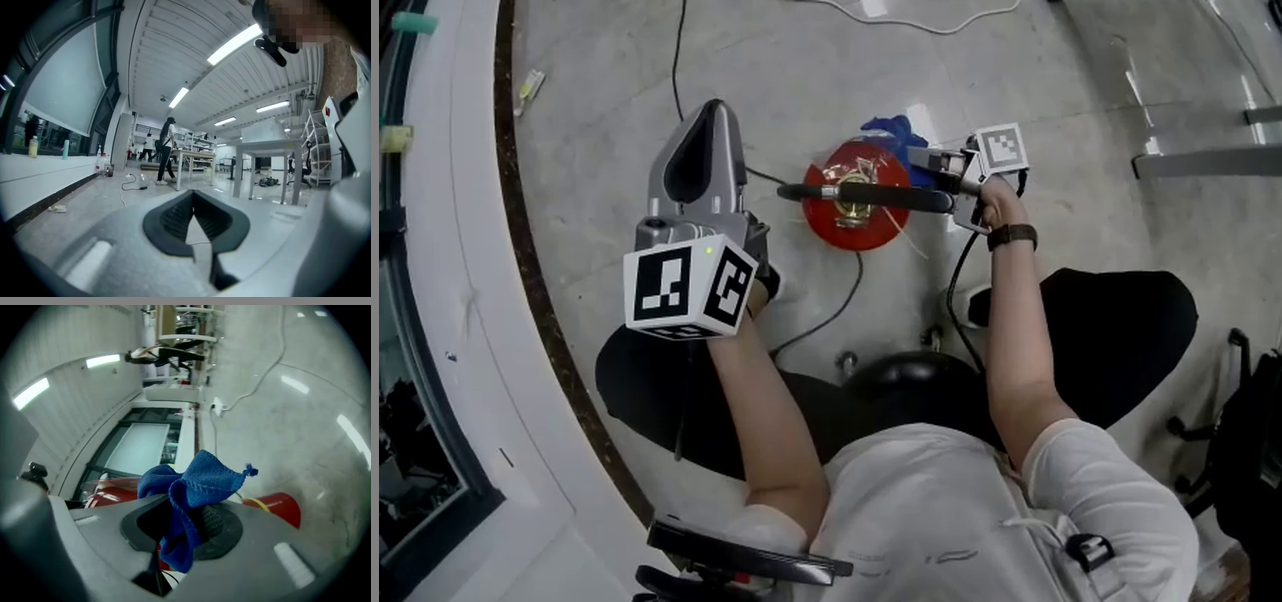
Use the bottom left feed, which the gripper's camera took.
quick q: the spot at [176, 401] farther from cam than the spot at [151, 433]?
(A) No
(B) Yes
(B)
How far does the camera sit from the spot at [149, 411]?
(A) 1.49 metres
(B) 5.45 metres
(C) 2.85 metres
(C)
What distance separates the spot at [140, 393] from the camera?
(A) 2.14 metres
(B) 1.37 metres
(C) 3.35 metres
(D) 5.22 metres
(C)
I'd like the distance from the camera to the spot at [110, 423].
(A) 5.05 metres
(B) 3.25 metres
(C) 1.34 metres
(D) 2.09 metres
(D)
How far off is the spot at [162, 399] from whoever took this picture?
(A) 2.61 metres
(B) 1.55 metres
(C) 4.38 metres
(A)
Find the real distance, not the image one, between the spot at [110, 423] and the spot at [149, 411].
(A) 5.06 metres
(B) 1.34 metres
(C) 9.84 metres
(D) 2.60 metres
(B)
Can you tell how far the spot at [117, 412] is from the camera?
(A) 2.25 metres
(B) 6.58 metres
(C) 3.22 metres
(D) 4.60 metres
(A)
